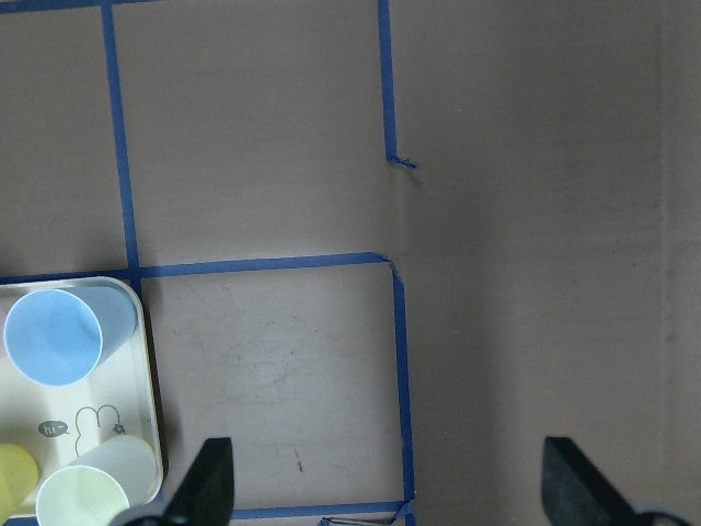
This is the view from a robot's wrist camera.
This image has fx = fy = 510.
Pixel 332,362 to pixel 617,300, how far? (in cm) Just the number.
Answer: 26.5
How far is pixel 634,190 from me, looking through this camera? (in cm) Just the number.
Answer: 45.0
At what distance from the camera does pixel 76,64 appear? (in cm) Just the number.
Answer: 44.5
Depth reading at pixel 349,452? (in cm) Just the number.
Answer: 47.9
